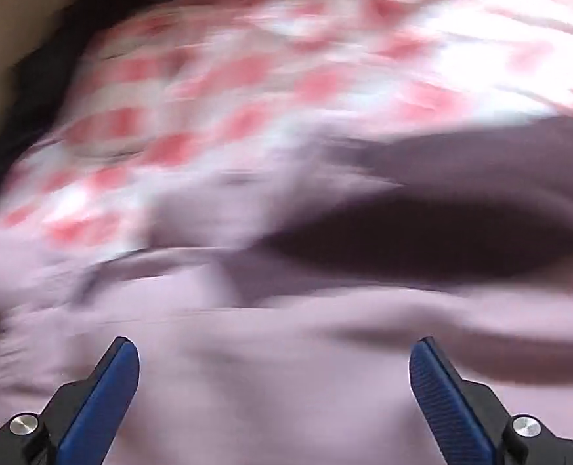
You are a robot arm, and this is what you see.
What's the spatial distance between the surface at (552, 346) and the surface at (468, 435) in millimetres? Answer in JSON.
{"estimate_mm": 78}
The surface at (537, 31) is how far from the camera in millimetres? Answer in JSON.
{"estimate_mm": 290}
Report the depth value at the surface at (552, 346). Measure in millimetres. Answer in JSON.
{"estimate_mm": 124}
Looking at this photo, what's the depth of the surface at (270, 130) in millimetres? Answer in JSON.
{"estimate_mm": 448}
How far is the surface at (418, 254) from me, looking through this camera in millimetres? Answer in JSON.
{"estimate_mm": 193}
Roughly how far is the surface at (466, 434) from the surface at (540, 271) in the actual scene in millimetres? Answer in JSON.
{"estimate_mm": 105}
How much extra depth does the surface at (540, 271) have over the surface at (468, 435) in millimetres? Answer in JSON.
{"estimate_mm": 74}
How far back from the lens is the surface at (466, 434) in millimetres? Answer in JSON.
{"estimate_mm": 75}
